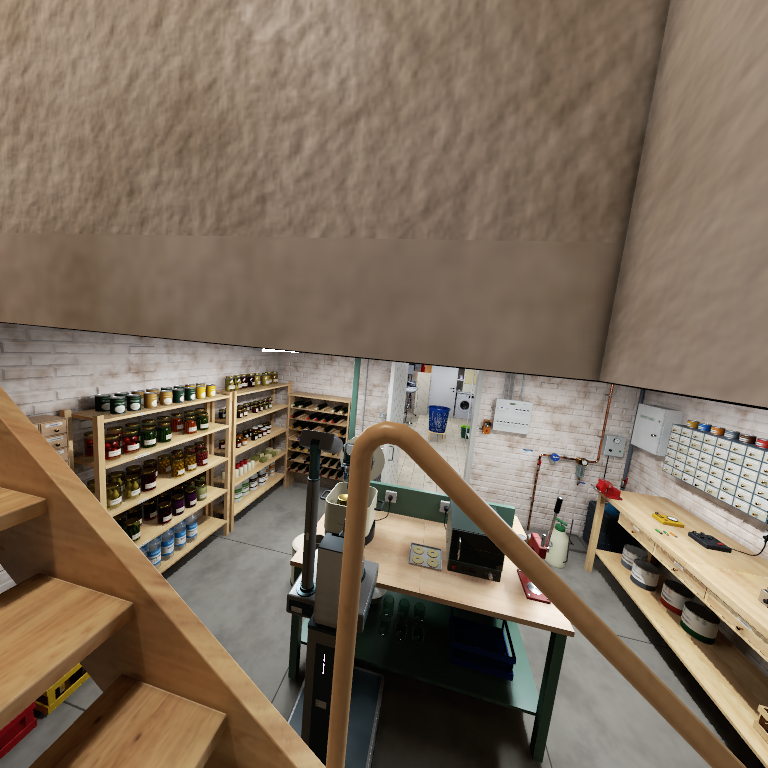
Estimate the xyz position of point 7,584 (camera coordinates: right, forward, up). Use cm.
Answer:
(-215.3, 157.3, -114.7)

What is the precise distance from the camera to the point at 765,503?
177.8 cm

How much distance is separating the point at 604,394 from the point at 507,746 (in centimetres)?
316.2

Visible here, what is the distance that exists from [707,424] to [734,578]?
1.19 meters

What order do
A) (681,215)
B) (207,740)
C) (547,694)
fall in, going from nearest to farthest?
(681,215) < (207,740) < (547,694)

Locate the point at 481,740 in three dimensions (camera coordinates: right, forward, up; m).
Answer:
(0.538, 1.516, -1.965)

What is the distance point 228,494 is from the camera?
9.317 feet

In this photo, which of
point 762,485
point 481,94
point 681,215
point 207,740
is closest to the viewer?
point 681,215

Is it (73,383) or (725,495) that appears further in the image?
(725,495)

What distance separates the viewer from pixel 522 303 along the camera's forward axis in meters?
0.42

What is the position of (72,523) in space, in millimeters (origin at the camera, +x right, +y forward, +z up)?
(-673, 594, -301)

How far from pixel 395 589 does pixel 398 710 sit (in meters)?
0.81

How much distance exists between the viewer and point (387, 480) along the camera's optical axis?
117.85 inches

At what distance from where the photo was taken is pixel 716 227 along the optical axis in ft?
0.84

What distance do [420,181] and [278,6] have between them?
376 millimetres

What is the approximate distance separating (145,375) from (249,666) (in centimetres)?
218.4

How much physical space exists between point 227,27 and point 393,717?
9.100 ft

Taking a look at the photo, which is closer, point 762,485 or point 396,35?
point 396,35

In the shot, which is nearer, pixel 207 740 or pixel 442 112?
pixel 442 112

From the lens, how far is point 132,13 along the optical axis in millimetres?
501

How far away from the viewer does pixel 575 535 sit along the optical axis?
340.9 centimetres

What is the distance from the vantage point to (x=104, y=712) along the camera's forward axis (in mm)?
546

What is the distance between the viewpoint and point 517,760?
1.45 meters
